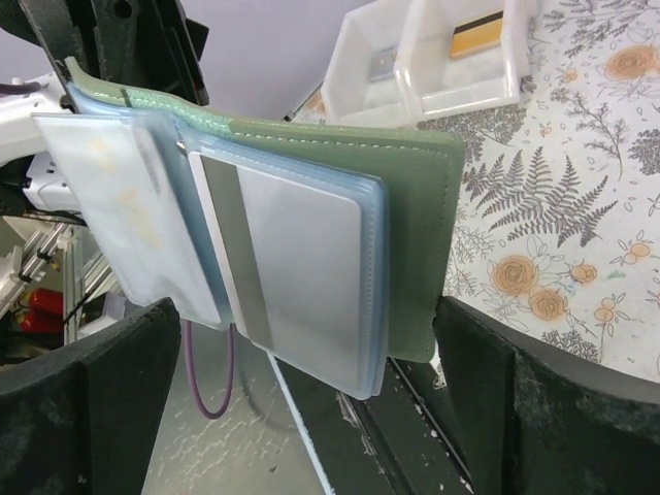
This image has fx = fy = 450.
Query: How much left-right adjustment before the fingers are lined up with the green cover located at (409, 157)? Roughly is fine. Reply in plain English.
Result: Estimate: 1 inch right.
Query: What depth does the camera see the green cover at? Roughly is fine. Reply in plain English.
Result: Somewhere near 4 inches.
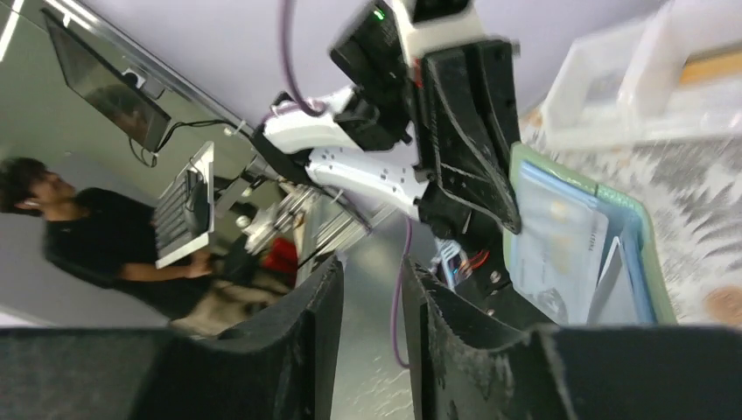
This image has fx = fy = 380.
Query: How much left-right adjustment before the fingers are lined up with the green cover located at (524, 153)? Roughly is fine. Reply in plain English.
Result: Estimate: 3 inches right.
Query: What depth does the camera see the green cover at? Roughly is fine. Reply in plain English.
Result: Somewhere near 8 inches.
